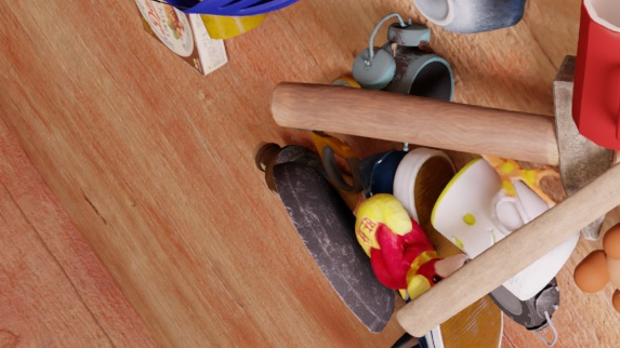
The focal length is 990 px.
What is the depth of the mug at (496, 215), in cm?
87.6
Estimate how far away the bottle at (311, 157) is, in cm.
119.8
